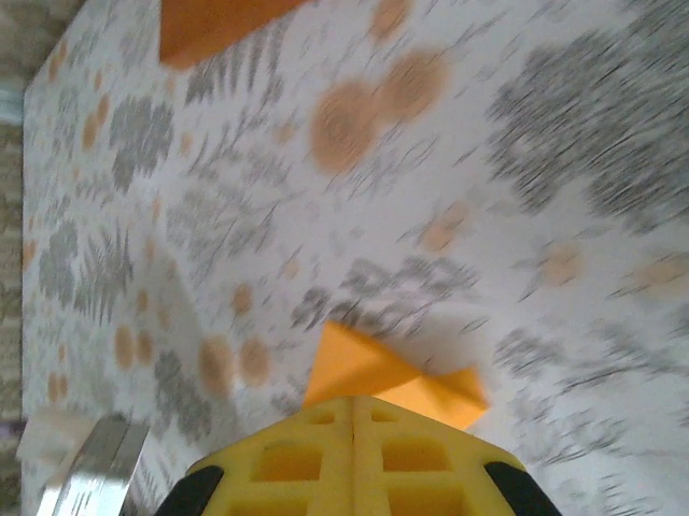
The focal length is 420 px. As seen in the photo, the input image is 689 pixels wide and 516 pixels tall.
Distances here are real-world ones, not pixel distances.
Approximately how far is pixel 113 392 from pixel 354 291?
30.5 centimetres

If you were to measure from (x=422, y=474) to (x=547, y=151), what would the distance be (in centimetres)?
12.5

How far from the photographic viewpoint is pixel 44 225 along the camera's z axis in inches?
21.51

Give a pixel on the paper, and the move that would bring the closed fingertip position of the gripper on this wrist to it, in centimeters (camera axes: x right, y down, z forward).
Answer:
[371, 371], offset (0.9, 1.2, 8.4)

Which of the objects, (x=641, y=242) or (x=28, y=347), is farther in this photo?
(x=28, y=347)

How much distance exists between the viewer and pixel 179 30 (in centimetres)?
28.7

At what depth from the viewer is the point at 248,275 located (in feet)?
0.838

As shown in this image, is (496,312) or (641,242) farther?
(496,312)

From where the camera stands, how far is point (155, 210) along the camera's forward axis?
338 mm

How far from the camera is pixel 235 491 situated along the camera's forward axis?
5.7cm

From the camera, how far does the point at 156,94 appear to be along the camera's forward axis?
344 mm

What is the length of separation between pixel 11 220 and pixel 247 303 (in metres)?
0.637

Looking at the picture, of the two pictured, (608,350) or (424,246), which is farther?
(424,246)

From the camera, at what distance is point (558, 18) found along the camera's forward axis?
14.5 centimetres

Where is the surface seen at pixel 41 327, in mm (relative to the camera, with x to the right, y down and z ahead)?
(-397, 91, 539)

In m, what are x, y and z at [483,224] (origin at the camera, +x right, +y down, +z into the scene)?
(0.052, -0.013, 0.160)

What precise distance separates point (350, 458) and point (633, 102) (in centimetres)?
13.6

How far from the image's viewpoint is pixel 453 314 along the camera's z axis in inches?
6.58
